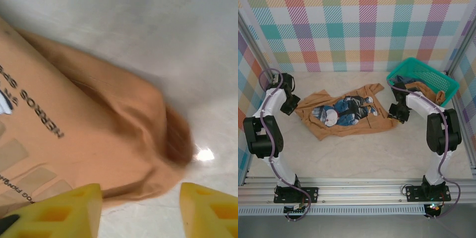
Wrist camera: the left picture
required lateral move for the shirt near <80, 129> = Left.
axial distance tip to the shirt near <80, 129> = 0.05 m.
